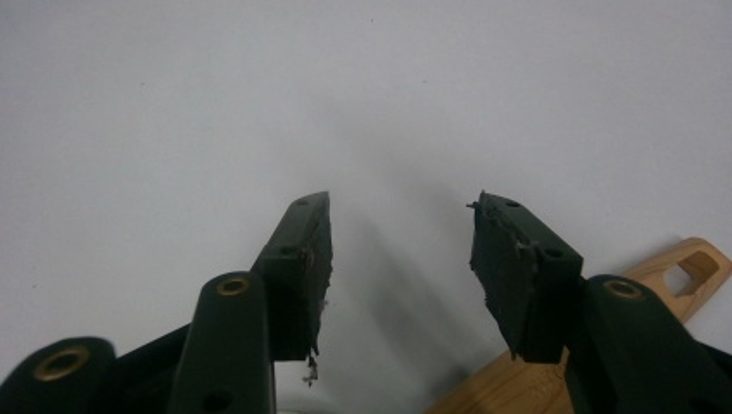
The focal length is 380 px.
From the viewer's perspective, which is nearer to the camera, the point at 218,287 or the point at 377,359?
the point at 218,287

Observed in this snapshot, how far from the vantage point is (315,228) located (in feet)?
0.283

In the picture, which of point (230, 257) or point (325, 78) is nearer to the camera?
point (230, 257)

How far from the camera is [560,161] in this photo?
0.514 feet

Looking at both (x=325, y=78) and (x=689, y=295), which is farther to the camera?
(x=325, y=78)

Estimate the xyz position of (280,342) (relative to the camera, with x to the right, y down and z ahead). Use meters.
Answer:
(-0.017, 0.027, 0.075)

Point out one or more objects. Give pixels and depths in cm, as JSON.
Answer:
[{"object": "wooden handle", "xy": [682, 266], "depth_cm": 13.0}]

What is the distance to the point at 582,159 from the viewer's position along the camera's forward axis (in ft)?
0.513

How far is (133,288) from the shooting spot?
0.140 meters

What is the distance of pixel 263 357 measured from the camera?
54 mm

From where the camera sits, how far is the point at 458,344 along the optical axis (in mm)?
128

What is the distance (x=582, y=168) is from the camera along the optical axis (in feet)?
0.508

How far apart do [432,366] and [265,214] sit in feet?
0.278

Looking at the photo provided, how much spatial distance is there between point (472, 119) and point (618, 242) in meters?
0.076

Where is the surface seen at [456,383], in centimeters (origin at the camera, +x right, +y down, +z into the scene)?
(3.0, 5.8, 12.3)

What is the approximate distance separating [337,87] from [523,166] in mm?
92

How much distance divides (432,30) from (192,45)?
0.125 metres

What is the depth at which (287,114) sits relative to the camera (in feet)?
0.566
